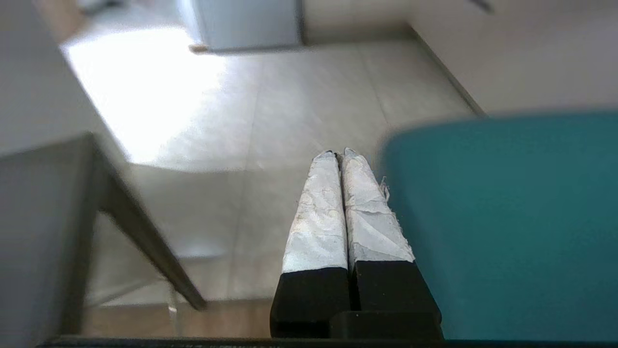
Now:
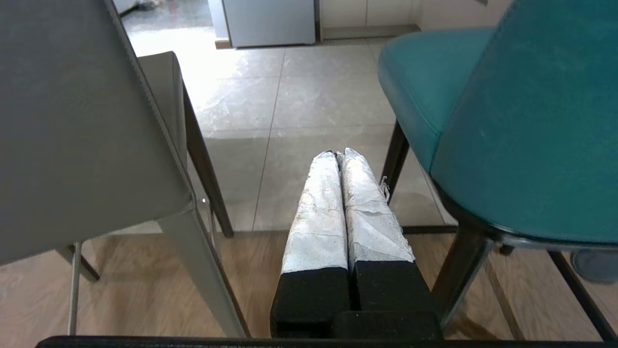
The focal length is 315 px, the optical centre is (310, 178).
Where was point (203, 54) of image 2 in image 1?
[176, 61]
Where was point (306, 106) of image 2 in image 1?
[290, 127]
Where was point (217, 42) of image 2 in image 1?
[191, 47]
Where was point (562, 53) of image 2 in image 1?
out of view
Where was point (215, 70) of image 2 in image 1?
[189, 81]
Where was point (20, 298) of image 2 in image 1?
out of view
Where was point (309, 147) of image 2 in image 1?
[293, 181]
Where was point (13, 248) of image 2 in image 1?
out of view
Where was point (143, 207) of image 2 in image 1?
out of view
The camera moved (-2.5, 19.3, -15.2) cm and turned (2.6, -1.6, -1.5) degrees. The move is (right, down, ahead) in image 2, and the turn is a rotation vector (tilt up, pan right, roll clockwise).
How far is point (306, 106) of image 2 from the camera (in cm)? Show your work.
In image 1: (290, 127)
Lens distortion: small
With the camera's turn undone = (290, 127) rotated by (-2.6, 1.6, 1.5) degrees = (300, 141)
Disparity in y = 141 - 106 = 35 px
Pixels from centre = 141 - 178 = -37 px
Depth = (focal length * move down - pixels from centre * move ahead) / disparity = (315 * 19.3 - (-37) * (-15.2)) / 35 = (6079.5 - 562.4) / 35 = 5517.1 / 35 = 157.6 cm
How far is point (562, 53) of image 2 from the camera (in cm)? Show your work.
In image 1: out of view, so can't triangulate
Depth ≈ 16.7 cm
